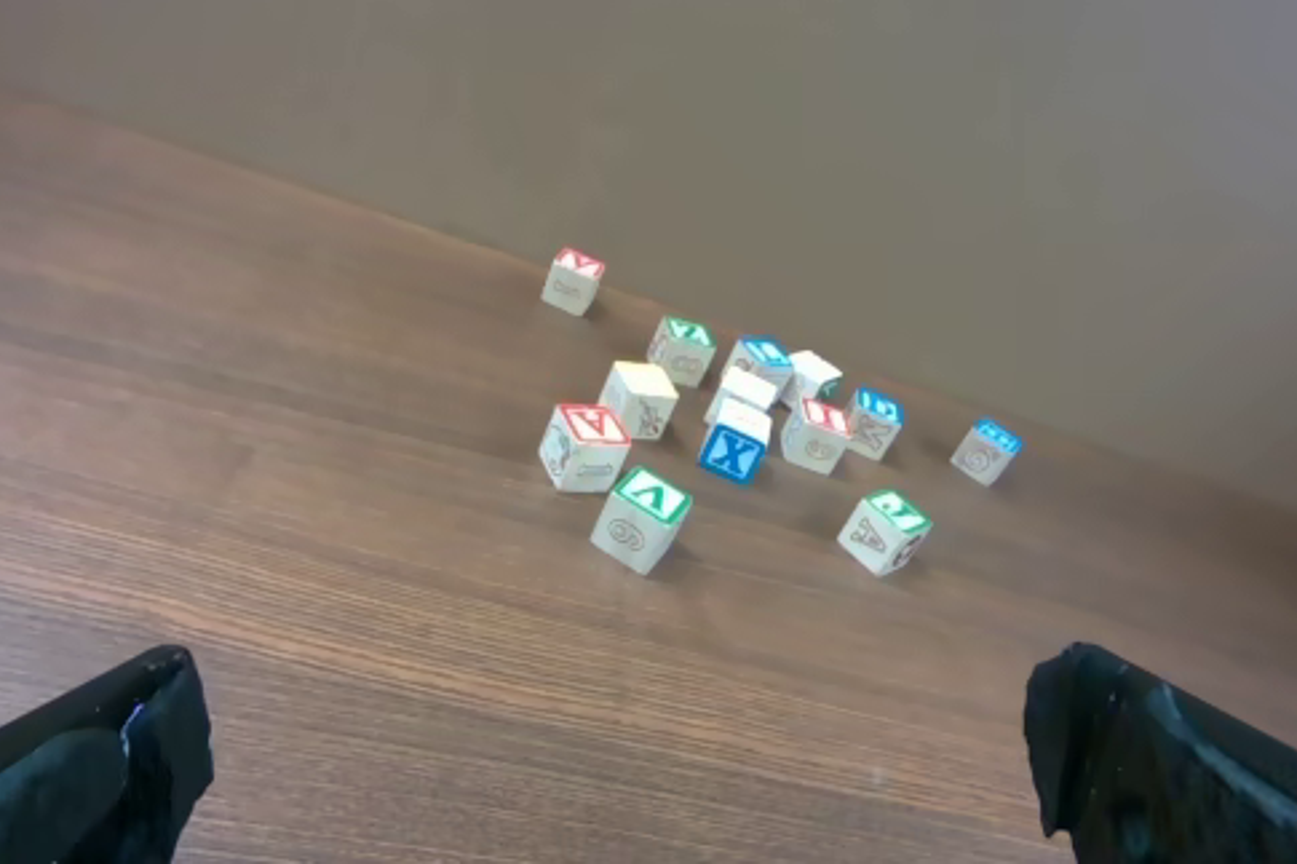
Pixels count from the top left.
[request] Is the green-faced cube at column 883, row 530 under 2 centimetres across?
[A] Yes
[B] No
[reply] [B] No
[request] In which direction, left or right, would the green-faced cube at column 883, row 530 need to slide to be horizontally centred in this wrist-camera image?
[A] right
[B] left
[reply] [B] left
